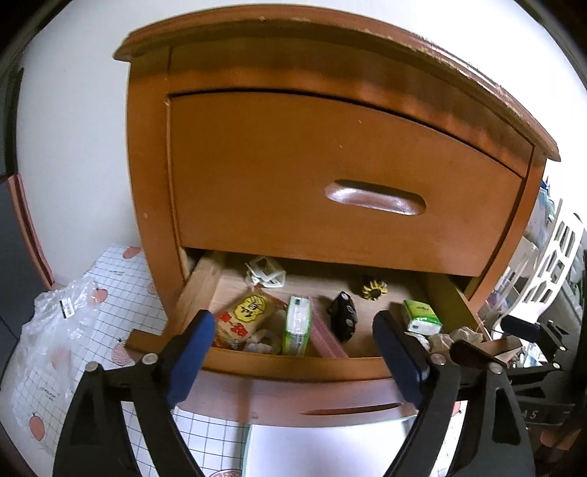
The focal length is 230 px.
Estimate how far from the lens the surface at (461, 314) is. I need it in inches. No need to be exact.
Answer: 10 in.
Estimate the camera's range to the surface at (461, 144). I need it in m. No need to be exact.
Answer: 0.14 m.
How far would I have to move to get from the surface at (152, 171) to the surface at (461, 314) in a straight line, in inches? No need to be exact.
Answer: 16 in.
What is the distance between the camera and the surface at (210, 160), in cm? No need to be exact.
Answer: 16 cm.
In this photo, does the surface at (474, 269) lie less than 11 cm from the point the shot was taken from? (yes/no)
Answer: No.
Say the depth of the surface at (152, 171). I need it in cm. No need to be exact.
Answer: 17 cm.
